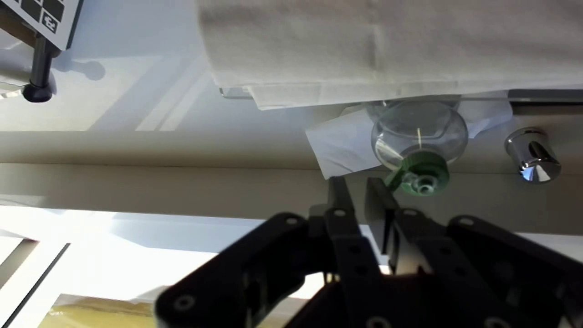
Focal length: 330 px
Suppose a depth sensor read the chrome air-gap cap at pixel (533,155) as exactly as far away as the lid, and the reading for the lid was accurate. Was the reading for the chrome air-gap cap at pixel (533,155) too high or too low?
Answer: Too low
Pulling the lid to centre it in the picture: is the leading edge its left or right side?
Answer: Left
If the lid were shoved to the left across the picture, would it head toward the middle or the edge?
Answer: The middle
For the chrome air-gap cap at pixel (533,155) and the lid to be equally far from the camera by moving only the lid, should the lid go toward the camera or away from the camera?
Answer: Away from the camera
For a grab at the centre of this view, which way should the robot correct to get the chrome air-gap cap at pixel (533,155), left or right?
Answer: Right
